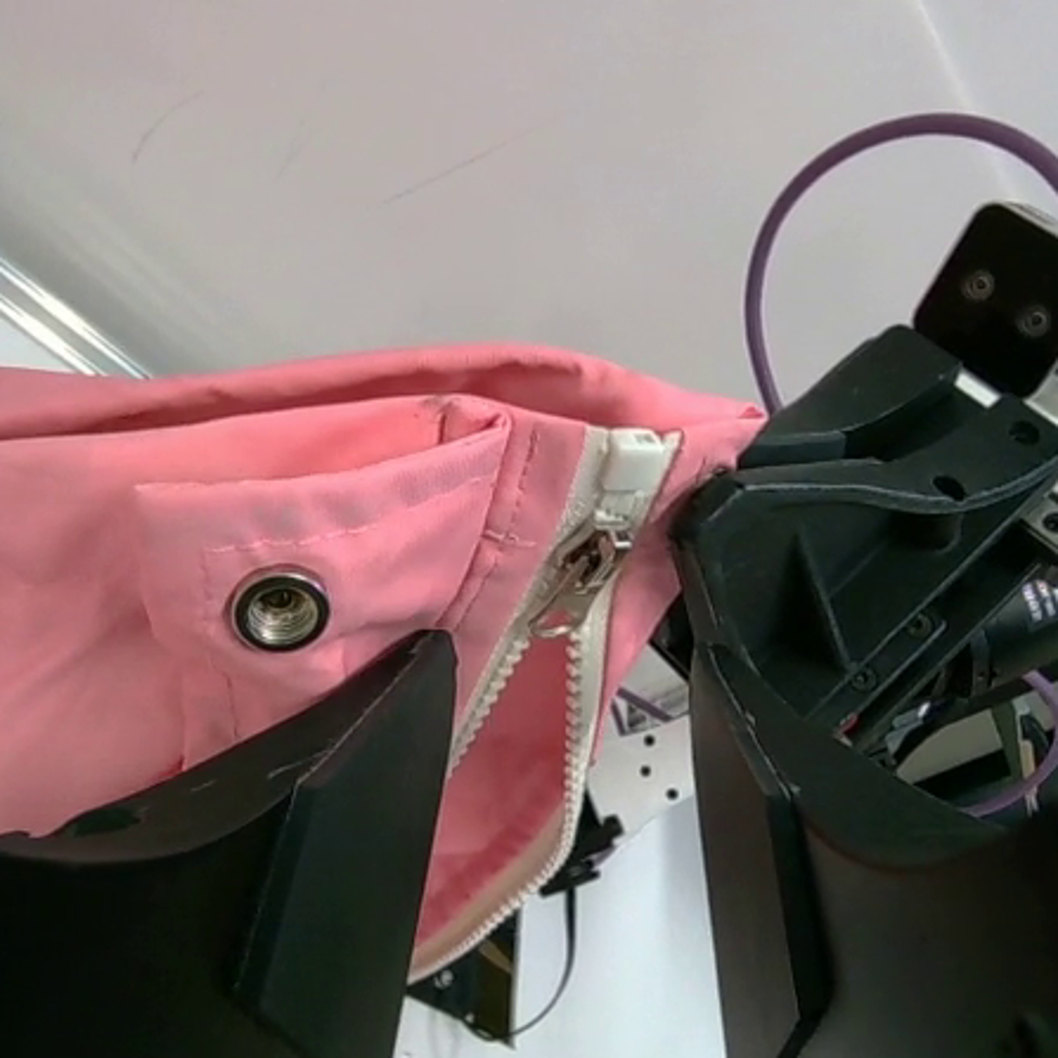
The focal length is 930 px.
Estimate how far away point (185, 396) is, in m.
0.127
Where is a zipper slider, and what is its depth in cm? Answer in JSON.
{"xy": [590, 559], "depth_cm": 15.2}
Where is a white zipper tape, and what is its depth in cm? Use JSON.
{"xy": [583, 663], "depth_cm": 16.2}
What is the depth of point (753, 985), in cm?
8.7
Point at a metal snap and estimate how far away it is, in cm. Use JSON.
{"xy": [280, 609], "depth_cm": 12.3}
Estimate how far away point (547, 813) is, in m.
0.187
